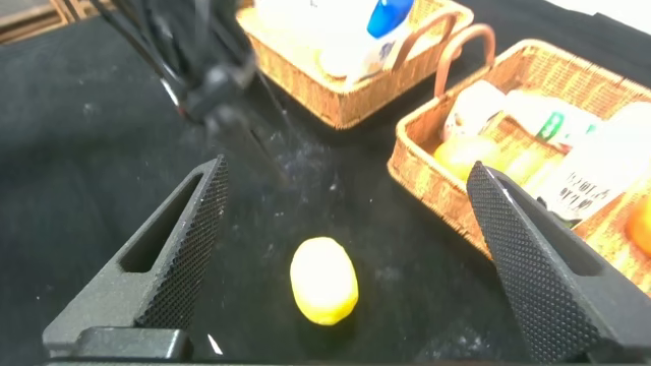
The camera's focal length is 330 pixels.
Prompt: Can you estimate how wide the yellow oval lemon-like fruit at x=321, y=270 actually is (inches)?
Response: 2.3 in

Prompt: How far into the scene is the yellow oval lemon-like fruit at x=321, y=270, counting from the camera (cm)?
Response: 30.3 cm

